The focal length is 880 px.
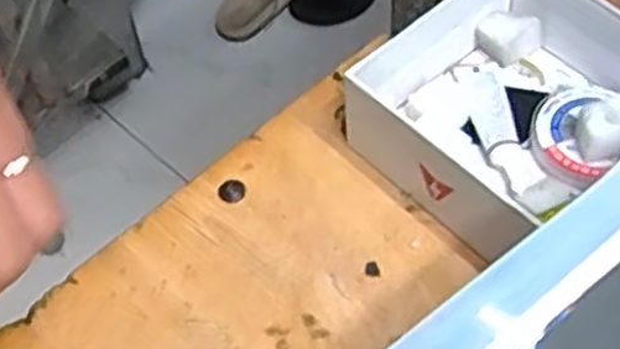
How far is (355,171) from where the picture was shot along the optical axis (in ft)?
1.207

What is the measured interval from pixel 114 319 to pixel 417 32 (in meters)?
0.165

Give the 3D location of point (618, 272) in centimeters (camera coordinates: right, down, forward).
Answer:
(6.4, 2.0, 17.9)

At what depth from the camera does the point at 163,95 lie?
133.0 centimetres

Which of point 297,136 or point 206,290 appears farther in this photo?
point 297,136

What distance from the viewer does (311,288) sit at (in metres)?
0.335

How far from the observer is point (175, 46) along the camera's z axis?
1.388m

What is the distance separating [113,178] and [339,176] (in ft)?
3.095

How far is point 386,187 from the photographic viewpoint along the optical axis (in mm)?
360

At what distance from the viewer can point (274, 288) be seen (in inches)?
13.25

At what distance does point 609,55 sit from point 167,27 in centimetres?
113.4

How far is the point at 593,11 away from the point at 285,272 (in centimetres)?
16.2

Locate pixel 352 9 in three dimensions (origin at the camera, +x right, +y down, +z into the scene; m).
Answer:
(0.065, -0.252, 1.352)

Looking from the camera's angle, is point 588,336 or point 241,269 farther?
point 241,269

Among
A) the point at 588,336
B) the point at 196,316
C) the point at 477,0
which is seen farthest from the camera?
the point at 477,0

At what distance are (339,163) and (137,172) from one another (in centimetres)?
93.1

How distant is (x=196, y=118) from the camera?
130.4cm

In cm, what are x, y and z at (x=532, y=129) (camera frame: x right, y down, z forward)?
(9.1, -1.9, 35.8)

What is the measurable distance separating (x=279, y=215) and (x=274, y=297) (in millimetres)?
37

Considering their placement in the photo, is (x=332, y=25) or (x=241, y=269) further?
(x=332, y=25)

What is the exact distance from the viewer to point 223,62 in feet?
4.476

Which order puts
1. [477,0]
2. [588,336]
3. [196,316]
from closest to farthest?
[588,336] → [196,316] → [477,0]

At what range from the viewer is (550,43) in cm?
38.4
